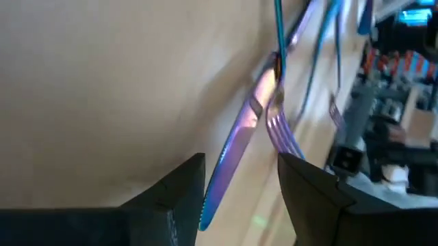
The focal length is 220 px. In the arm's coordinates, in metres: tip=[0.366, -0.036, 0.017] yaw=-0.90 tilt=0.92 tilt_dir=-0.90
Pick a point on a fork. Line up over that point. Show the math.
Fork: at (281, 130)
Spot straight below the gripper: (202, 149)
Gap right in the picture ≈ 0.079 m
Gap up in the picture ≈ -0.009 m (as if seen from straight overhead; perspective puts the point's pixel above the landing spot)
Picture right, in the arm's axes = (cos(yaw), sin(yaw)) = (cos(-0.90), sin(-0.90)) = (0.622, -0.783)
Picture up, in the arm's axes = (-sin(yaw), cos(yaw)) = (0.783, 0.622)
Move = gap right × picture right + gap up × picture up = 0.079 × (0.622, -0.783) + (-0.009) × (0.783, 0.622) = (0.042, -0.067) m
Target = tip + move = (0.366, -0.036) + (0.042, -0.067) = (0.408, -0.103) m
Distance to move = √(0.042² + (-0.067)²) = 0.079 m
Already lined up (within 0.02 m)? 0.079 ≥ 0.02, so no
